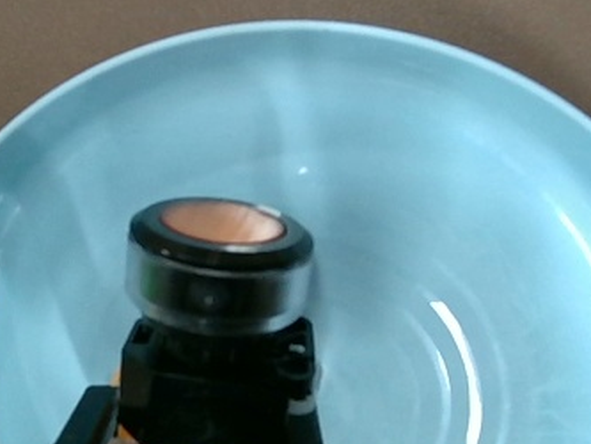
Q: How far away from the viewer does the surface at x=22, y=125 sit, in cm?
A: 13cm.
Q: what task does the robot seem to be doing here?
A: It looks like a pick or place of a part at a light blue dish, but one frame doesn't show which.
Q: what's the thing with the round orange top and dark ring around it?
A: It looks like a panel-mount push-button switch with a black body.
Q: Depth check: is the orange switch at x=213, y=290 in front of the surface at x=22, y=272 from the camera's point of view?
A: Yes.
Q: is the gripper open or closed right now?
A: Can't tell, no gripper jaws are clearly visible in this view.
